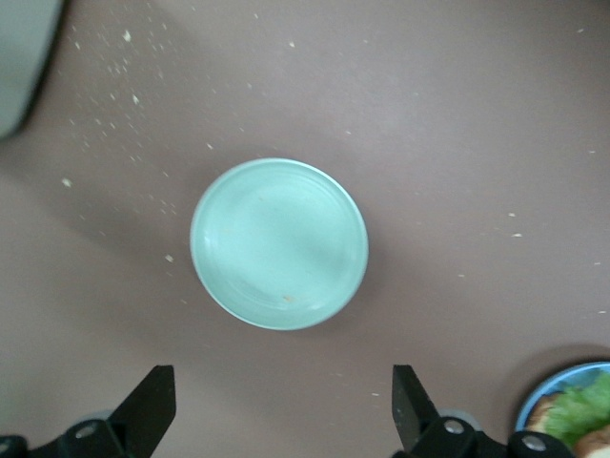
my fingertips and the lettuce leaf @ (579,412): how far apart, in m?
0.443 m away.
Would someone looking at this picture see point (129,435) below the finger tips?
Yes.
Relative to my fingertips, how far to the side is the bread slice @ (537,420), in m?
It's 0.286 m right.
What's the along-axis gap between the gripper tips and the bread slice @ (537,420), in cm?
26.2 cm forward.
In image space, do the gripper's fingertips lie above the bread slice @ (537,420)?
Yes.
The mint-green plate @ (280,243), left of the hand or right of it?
The mint-green plate @ (280,243)? left.
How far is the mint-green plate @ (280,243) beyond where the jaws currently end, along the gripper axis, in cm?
Something like 27.7 cm.
